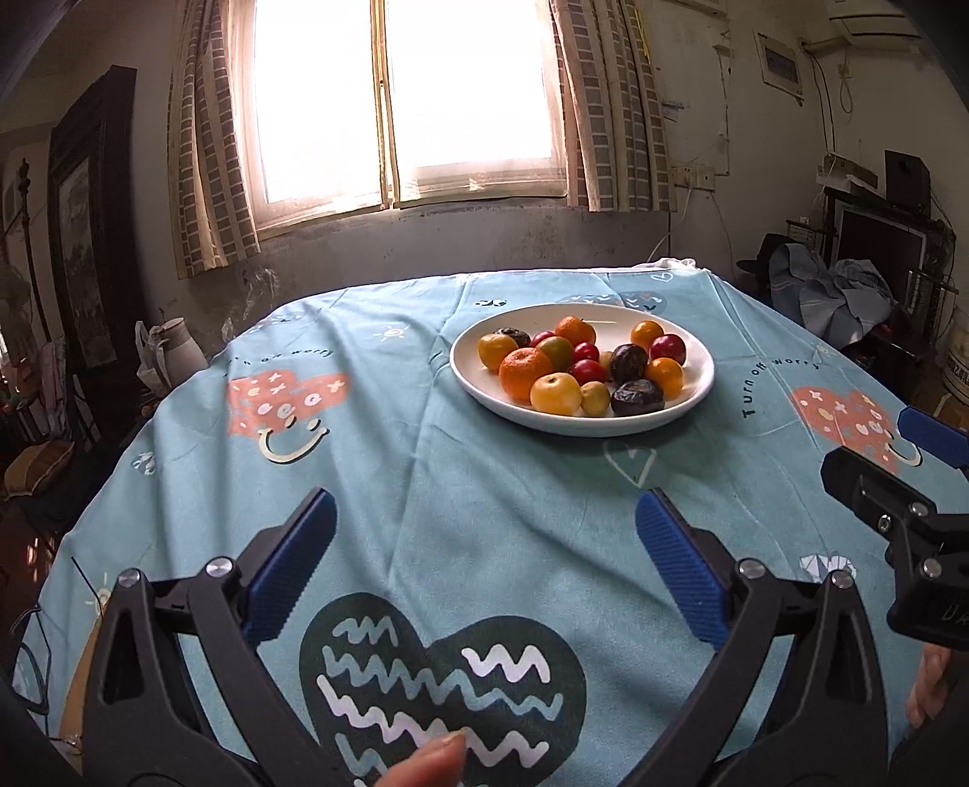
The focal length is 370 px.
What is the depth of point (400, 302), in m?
0.611
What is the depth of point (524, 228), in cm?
109.5
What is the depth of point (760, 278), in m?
0.948
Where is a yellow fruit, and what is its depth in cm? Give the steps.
Location: (556, 395)
Endpoints: (531, 389), (581, 397)
Size in pixels = sqrt((581 - 531)**2 + (397 - 389)**2) = 51 px
Real size ~ 3.9 cm
Distance from the camera = focal length * real size / size in pixels = 370 * 3.9 / 51 = 28.3 cm
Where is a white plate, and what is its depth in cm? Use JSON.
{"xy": [613, 323], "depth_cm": 42.7}
